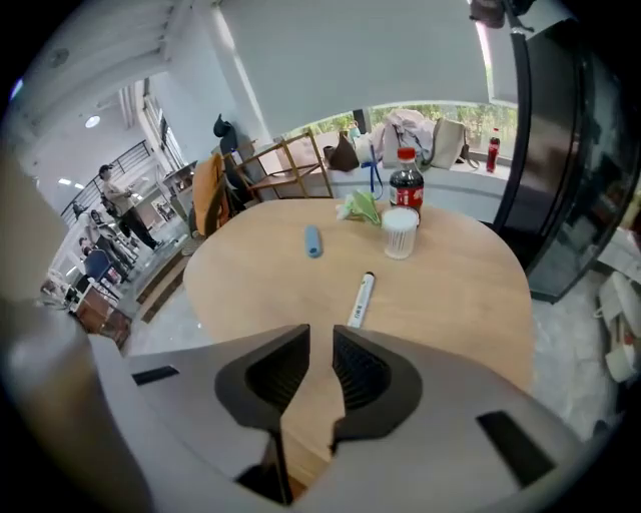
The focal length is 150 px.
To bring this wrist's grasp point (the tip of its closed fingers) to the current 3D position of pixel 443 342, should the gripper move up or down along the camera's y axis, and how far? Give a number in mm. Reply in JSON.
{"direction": "down", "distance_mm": 59}

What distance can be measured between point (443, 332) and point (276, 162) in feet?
5.398

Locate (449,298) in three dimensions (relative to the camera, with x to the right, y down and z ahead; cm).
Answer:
(18.4, 6.6, 17.6)

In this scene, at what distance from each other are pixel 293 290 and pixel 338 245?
0.129 meters

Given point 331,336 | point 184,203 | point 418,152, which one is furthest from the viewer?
point 184,203

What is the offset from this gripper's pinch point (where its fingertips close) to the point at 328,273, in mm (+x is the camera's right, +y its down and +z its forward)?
(19, -15, 170)

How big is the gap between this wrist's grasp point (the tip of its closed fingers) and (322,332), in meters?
0.112

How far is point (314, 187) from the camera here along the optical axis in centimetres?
121.3

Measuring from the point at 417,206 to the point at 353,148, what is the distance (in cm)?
84.4

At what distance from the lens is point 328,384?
0.148 meters

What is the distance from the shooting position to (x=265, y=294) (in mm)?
280

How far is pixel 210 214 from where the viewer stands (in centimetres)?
67.3

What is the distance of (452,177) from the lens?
61.0cm

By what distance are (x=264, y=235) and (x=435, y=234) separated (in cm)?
44.5

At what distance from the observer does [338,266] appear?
281 mm

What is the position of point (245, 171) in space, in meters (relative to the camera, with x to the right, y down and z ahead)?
(-0.874, -0.929, 1.520)

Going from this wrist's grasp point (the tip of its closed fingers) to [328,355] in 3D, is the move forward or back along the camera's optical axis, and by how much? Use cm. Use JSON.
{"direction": "forward", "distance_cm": 6.8}

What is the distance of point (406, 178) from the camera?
0.215m

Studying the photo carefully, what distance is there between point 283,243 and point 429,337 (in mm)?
355

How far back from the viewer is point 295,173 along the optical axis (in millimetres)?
801

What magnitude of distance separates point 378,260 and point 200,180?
1082 mm

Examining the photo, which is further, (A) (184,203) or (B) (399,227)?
(A) (184,203)

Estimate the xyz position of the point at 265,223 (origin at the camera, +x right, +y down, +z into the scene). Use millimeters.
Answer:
(-197, -101, 513)

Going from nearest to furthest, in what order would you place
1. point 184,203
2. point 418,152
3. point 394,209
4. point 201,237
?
point 394,209 → point 418,152 → point 201,237 → point 184,203

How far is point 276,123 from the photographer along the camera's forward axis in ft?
3.733
